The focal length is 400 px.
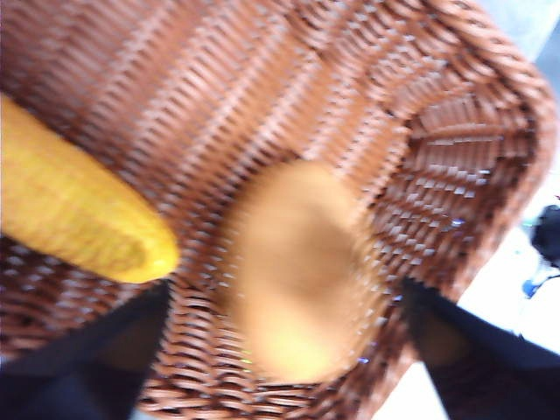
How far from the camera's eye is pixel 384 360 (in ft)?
0.686

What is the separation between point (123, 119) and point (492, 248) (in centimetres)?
18.7

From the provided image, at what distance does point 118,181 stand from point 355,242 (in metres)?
0.118

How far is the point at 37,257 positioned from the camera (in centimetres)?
18.5

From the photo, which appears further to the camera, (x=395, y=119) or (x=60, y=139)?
(x=395, y=119)

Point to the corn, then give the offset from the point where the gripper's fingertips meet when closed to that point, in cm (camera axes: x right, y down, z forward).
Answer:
(79, 200), offset (-8.3, -3.1, 2.7)

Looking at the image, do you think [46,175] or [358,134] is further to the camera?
[358,134]

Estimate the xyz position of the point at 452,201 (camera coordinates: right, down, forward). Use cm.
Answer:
(9.2, -0.5, 22.2)

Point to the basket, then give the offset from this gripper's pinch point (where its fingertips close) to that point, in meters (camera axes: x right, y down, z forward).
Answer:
(437, 131), offset (0.087, -0.073, 0.099)

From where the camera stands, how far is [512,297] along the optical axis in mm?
389

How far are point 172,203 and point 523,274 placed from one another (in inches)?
14.16

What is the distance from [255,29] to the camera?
19.0 cm

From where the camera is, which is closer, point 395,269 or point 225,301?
point 225,301

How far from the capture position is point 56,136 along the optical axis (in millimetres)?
168

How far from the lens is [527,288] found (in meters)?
0.395

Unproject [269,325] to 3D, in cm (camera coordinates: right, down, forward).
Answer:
(-0.8, 5.5, 19.0)

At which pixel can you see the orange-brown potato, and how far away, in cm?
(302, 271), 19.7 cm

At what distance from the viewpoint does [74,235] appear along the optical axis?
162 mm

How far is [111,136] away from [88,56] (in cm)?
3.5

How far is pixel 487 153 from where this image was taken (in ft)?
0.713
